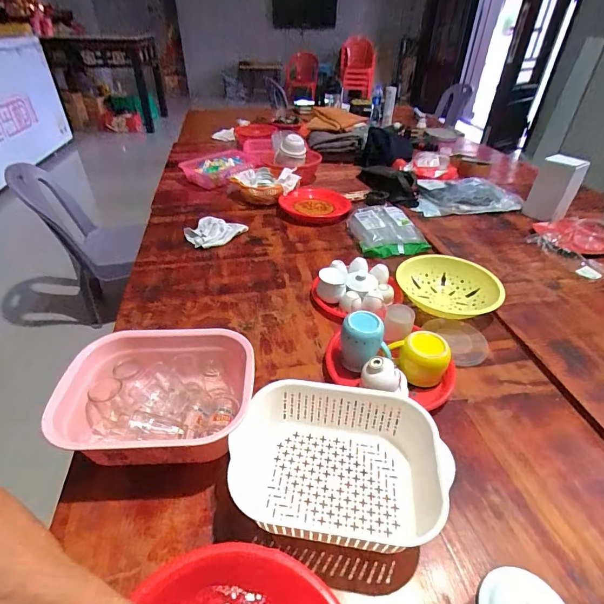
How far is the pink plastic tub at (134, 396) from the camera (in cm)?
62.4
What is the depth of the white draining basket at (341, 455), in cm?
55.2
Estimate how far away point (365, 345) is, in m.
0.690
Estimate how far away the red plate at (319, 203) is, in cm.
138.6
